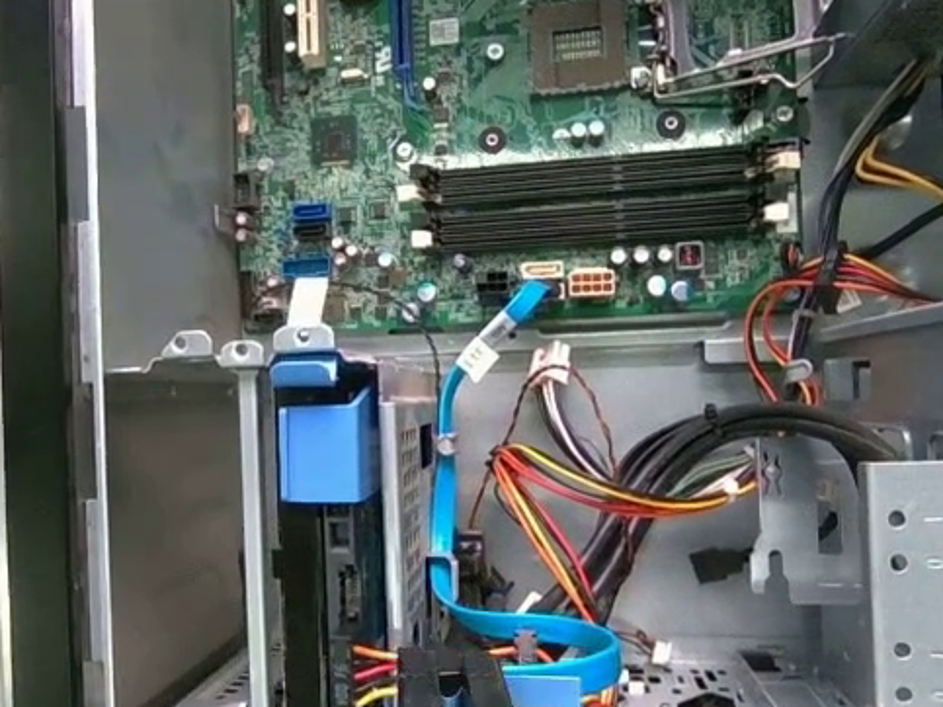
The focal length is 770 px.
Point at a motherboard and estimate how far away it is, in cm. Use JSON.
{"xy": [492, 98], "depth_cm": 34.0}
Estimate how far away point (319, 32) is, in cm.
34.3
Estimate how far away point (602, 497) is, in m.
0.273
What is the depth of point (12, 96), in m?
0.209
